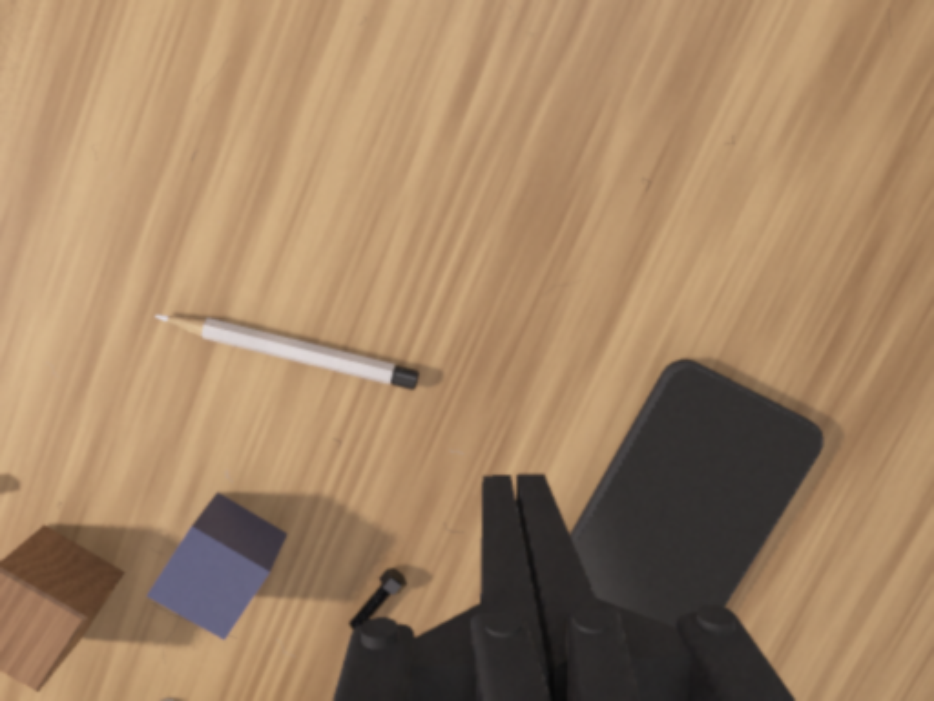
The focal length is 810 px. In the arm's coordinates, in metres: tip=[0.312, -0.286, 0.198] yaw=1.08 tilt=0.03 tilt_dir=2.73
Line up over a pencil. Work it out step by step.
Pencil: pixel (298, 351)
Spot straight below the gripper: (483, 349)
Offset right in the picture ≈ -0.070 m
Offset up in the picture ≈ 0.003 m
Picture right, in the arm's axes = (cos(yaw), sin(yaw)) = (cos(1.08), sin(1.08)) = (0.471, 0.882)
Picture up, in the arm's axes = (-sin(yaw), cos(yaw)) = (-0.882, 0.471)
Move = offset right × picture right + offset up × picture up = -0.070 × (0.471, 0.882) + 0.003 × (-0.882, 0.471) = (-0.036, -0.060) m
New position = tip + move = (0.312, -0.286) + (-0.036, -0.060) = (0.276, -0.346) m
Distance to move = √((-0.036)² + (-0.060)²) = 0.070 m
Already lined up (within 0.02 m)? 0.070 ≥ 0.02, so no
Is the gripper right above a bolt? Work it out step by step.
Bolt: pixel (387, 588)
Spot straight below the gripper: (483, 349)
Offset right in the picture ≈ -0.041 m
Offset up in the picture ≈ -0.095 m
Picture right, in the arm's axes = (cos(yaw), sin(yaw)) = (cos(1.08), sin(1.08)) = (0.471, 0.882)
Picture up, in the arm's axes = (-sin(yaw), cos(yaw)) = (-0.882, 0.471)
Move = offset right × picture right + offset up × picture up = -0.041 × (0.471, 0.882) + (-0.095) × (-0.882, 0.471) = (0.064, -0.081) m
New position = tip + move = (0.312, -0.286) + (0.064, -0.081) = (0.376, -0.367) m
Distance to move = √(0.064² + (-0.081)²) = 0.103 m
Lined up (within 0.02 m)? 0.103 ≥ 0.02, so no
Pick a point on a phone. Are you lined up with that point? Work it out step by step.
Phone: pixel (692, 493)
Spot straight below the gripper: (483, 349)
Offset right in the picture ≈ 0.081 m
Offset up in the picture ≈ -0.059 m
Picture right, in the arm's axes = (cos(yaw), sin(yaw)) = (cos(1.08), sin(1.08)) = (0.471, 0.882)
Picture up, in the arm's axes = (-sin(yaw), cos(yaw)) = (-0.882, 0.471)
Move = offset right × picture right + offset up × picture up = 0.081 × (0.471, 0.882) + (-0.059) × (-0.882, 0.471) = (0.090, 0.044) m
New position = tip + move = (0.312, -0.286) + (0.090, 0.044) = (0.402, -0.242) m
Distance to move = √(0.090² + 0.044²) = 0.100 m
Lined up (within 0.02 m)? 0.100 ≥ 0.02, so no
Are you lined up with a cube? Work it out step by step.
Cube: pixel (219, 566)
Spot straight below the gripper: (483, 349)
Offset right in the picture ≈ -0.099 m
Offset up in the picture ≈ -0.071 m
Picture right, in the arm's axes = (cos(yaw), sin(yaw)) = (cos(1.08), sin(1.08)) = (0.471, 0.882)
Picture up, in the arm's axes = (-sin(yaw), cos(yaw)) = (-0.882, 0.471)
Move = offset right × picture right + offset up × picture up = -0.099 × (0.471, 0.882) + (-0.071) × (-0.882, 0.471) = (0.016, -0.121) m
New position = tip + move = (0.312, -0.286) + (0.016, -0.121) = (0.328, -0.407) m
Distance to move = √(0.016² + (-0.121)²) = 0.122 m
Lined up (within 0.02 m)? 0.122 ≥ 0.02, so no
